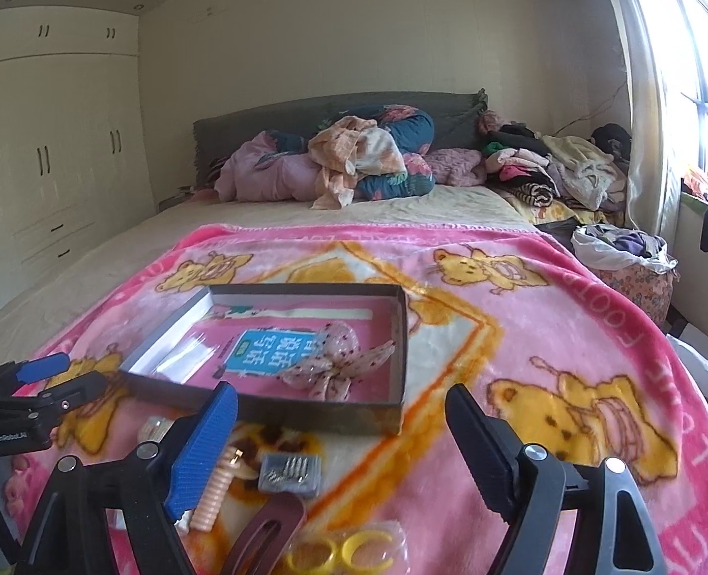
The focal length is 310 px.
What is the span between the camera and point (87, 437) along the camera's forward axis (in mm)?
209

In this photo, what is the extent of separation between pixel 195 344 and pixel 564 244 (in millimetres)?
1525

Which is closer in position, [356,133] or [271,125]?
[356,133]

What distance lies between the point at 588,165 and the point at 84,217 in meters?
3.410

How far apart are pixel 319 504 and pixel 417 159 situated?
4.130 feet

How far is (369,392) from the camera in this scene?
0.933 ft

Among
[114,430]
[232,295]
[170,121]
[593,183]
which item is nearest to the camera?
[114,430]

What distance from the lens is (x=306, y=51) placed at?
6.144 feet

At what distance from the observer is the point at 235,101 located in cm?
209.6

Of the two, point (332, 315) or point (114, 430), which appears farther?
point (332, 315)

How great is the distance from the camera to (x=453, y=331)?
37.5cm

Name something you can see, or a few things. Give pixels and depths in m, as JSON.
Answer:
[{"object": "brown hair clip", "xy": [263, 547], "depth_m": 0.142}, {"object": "shallow dark box", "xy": [403, 349], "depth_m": 0.309}, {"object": "peach spiral clip", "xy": [214, 496], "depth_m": 0.176}, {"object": "pink dotted bow clip", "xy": [339, 364], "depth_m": 0.294}, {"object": "pink cartoon blanket", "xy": [573, 338], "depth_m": 0.333}, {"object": "grey earring packet", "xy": [291, 473], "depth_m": 0.193}]

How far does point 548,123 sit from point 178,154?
3109 millimetres

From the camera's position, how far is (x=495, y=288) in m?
0.472

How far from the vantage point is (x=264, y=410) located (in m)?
0.241

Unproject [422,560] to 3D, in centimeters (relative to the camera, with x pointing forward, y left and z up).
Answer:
(14.1, -4.8, -17.6)

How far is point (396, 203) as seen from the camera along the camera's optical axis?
1.177 meters

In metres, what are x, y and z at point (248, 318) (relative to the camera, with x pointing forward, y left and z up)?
(0.428, 0.150, -0.043)
